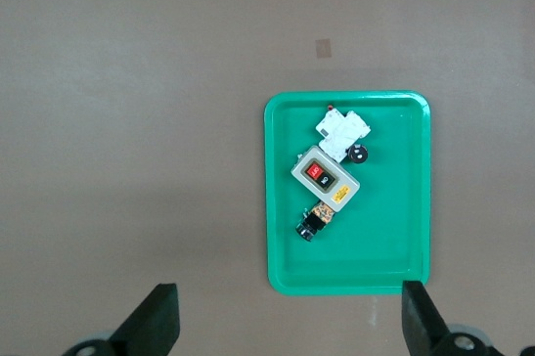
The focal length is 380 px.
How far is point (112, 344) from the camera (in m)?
0.112
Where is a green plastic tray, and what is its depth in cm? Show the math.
Location: (373, 248)
Edge pixels: (346, 92), (349, 294)
Apparent size = √((349 - 346)² + (294 - 92)²) = 202 px
Actual size ≈ 32.8 cm
Distance from the camera = focal length × actual size / apparent size = 380 × 32.8 / 202 = 61.7 cm
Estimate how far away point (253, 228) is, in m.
0.638
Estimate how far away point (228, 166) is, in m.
0.631
